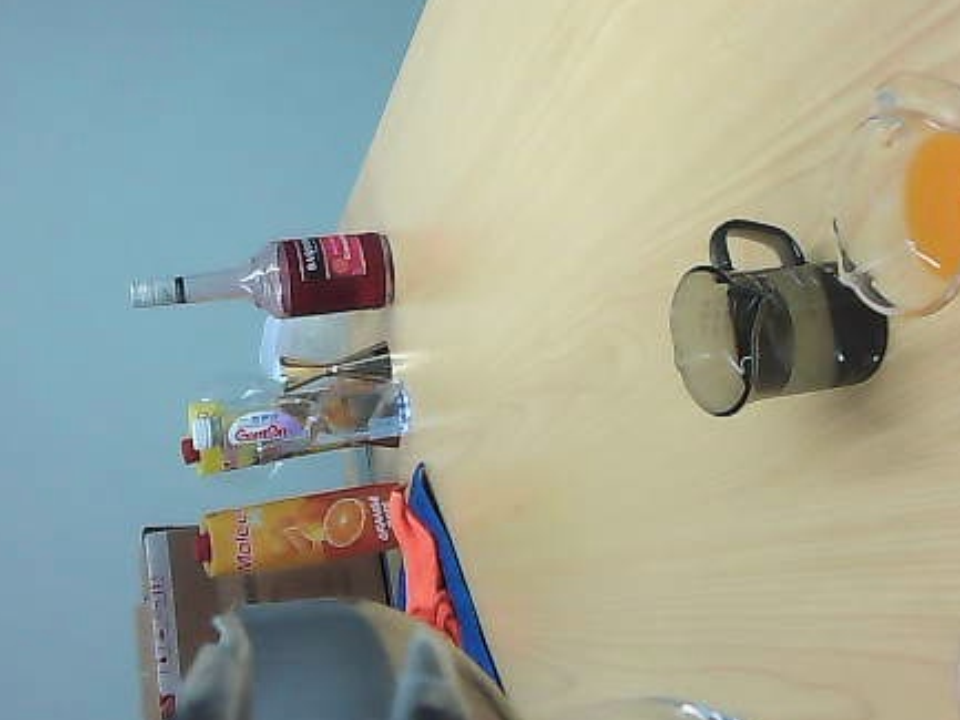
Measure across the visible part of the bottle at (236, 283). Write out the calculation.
Physical size ≈ 28.9 cm
Edges: (131, 294), (391, 268)
Size in pixels = √((391 - 131)² + (294 - 268)²) = 261 px
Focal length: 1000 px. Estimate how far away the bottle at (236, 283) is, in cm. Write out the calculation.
Distance from the camera = focal length × physical size / size in pixels = 1000 × 28.9 / 261 = 110.7 cm
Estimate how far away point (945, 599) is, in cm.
37.3
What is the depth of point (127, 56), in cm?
255.3
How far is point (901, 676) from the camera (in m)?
0.400
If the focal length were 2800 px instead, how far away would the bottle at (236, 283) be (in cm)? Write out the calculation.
Distance from the camera = focal length × physical size / size in pixels = 2800 × 28.9 / 261 = 310.0 cm
